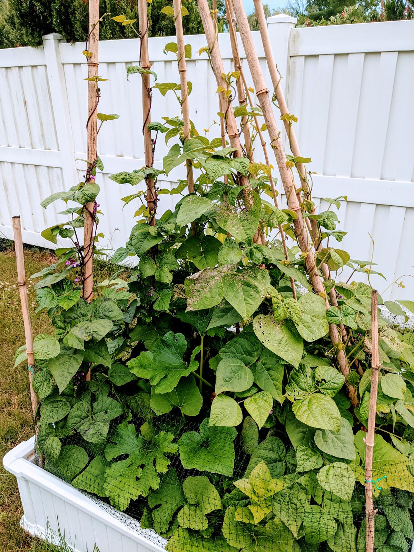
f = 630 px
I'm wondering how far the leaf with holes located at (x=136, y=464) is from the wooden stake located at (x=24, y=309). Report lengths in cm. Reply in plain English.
I get 48 cm.
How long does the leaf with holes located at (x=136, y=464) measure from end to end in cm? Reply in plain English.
Best guess, 20 cm.
